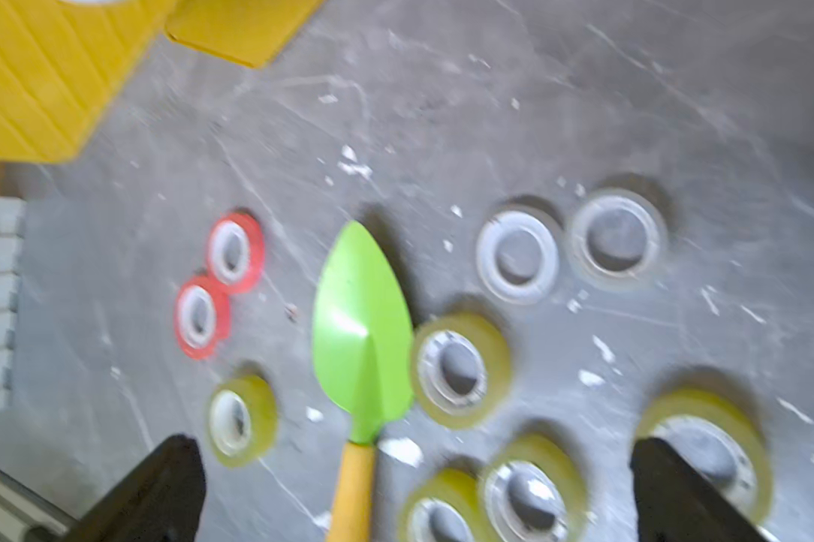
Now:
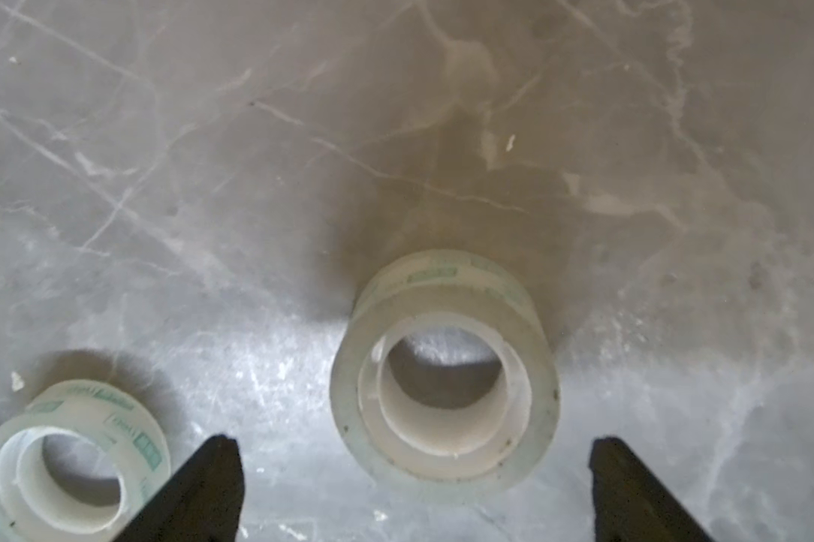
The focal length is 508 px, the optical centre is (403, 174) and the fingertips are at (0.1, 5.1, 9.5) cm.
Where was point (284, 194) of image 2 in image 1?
[786, 81]
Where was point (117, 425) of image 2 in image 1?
[650, 210]
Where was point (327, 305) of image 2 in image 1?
[809, 150]
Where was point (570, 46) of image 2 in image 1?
out of view
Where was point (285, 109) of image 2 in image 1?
[795, 34]
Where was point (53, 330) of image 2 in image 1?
[612, 160]
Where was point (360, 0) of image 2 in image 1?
out of view
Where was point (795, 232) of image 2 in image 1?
out of view
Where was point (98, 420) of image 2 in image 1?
[641, 204]
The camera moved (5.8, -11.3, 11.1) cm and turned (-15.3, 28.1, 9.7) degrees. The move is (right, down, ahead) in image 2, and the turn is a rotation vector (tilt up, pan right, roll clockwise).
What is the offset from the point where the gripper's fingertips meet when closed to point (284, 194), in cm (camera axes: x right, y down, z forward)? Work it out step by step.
In image 1: (786, 81)
Lens distortion: small
Without the rotation = (786, 81) rotated by (15.3, -28.1, -9.7) degrees = (472, -76)
Parallax in y = -76 - 194 = -270 px
Pixels from centre = -76 - 174 = -250 px
Depth = (focal length * move down - pixels from centre * move ahead) / parallax = (508 * (-11.3) - (-250) * 11.1) / (-270) = (-5740.4 - (-2775)) / (-270) = -2965.4 / (-270) = 11.0 cm
Right of the camera = (x - centre x) * depth / focal length = (284 - 403) * 11.0 / 508 = -2.6 cm
Down from the camera = (y - centre y) * depth / focal length = (194 - 174) * 11.0 / 508 = 0.4 cm
From the fingertips = (right, down, depth) - fingertips = (-2.6, 0.4, 11.0) - (0.1, 5.1, 9.5) = (-2.7, -4.7, 1.5) cm
If I closed now, would that point be between the fingertips? no
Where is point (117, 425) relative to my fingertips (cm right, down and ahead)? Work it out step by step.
In image 1: (650, 210)
Lens distortion: small
Without the rotation = (650, 210) rotated by (15.3, -28.1, -9.7) degrees = (377, 55)
Parallax in y = 55 - 425 = -370 px
Pixels from centre = 55 - 174 = -119 px
Depth = (focal length * move down - pixels from centre * move ahead) / parallax = (508 * (-11.3) - (-119) * 11.1) / (-370) = (-5740.4 - (-1320.9)) / (-370) = -4419.5 / (-370) = 11.9 cm
Right of the camera ≈ -6.7 cm
Down from the camera ≈ 5.5 cm
From the fingertips = (right, down, depth) - fingertips = (-6.7, 5.5, 11.9) - (0.1, 5.1, 9.5) = (-6.8, 0.4, 2.4) cm
If I closed now, would that point be between the fingertips? no
